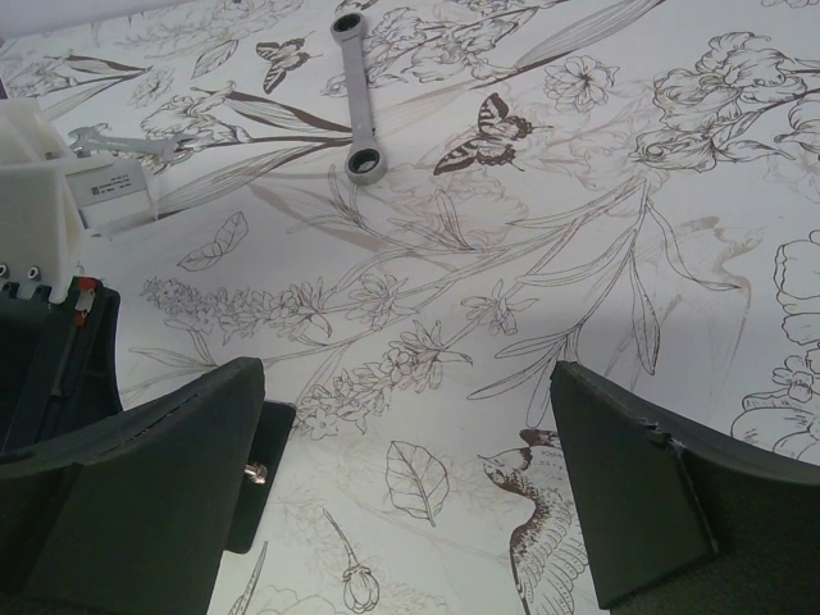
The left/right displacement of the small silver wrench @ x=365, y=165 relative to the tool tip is 3.2 cm left.
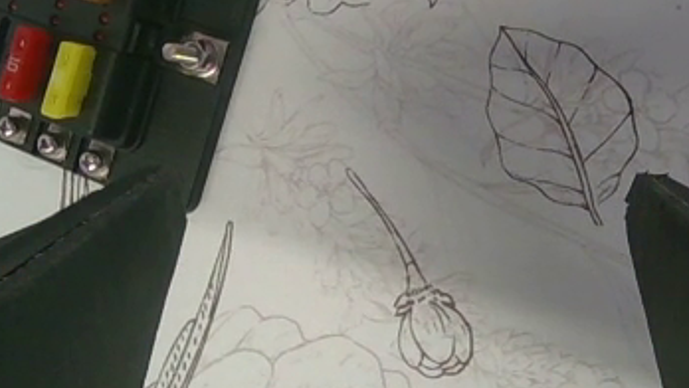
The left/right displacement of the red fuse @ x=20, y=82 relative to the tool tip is 9.4 cm left.
